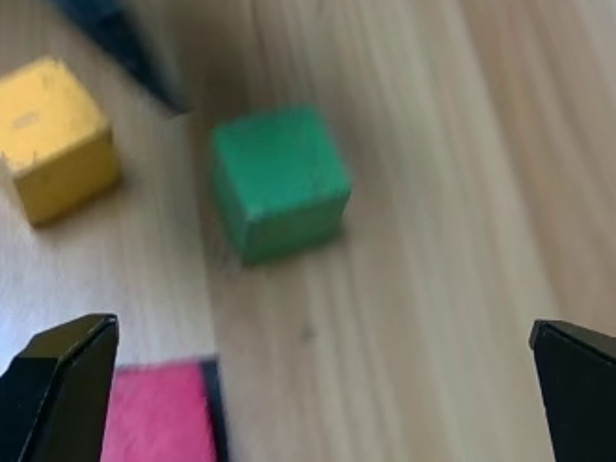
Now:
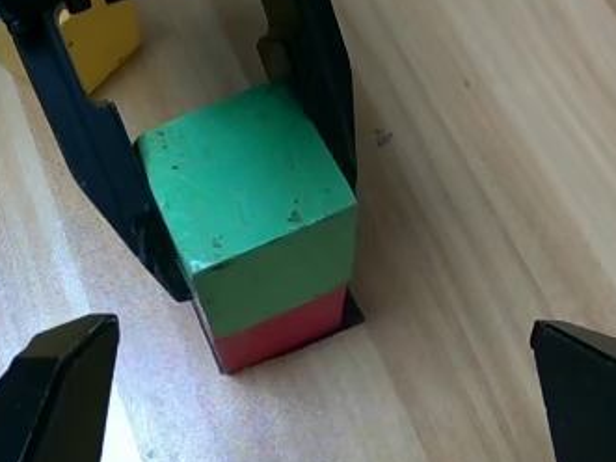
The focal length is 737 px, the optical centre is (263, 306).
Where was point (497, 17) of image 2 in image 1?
[445, 246]
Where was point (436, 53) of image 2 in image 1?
[381, 263]
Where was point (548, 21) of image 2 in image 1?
[488, 263]
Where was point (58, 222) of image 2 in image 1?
out of view
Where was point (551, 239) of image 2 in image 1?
out of view
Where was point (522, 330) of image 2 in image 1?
out of view
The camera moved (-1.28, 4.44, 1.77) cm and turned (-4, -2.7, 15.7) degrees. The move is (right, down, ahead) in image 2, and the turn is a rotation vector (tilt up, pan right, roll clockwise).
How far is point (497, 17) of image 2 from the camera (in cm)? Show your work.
Match in image 1: (445, 246)
Lens distortion: small
With the camera's turn undone = (445, 246) rotated by (4, 2.7, -15.7) degrees = (453, 140)
Disparity in y = 140 - 17 = 123 px
Pixels from centre = 140 - 306 = -166 px
Depth = (focal length * move down - pixels from centre * move ahead) / disparity = (737 * 4.44 - (-166) * 1.77) / 123 = (3272.28 - (-293.82)) / 123 = 3566.1 / 123 = 29.0 cm
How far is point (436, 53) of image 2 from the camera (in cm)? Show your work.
Match in image 1: (381, 263)
Lens distortion: small
With the camera's turn undone = (381, 263) rotated by (4, 2.7, -15.7) degrees = (394, 175)
Disparity in y = 175 - 53 = 122 px
Pixels from centre = 175 - 306 = -131 px
Depth = (focal length * move down - pixels from centre * move ahead) / disparity = (737 * 4.44 - (-131) * 1.77) / 122 = (3272.28 - (-231.87)) / 122 = 3504.15 / 122 = 28.7 cm
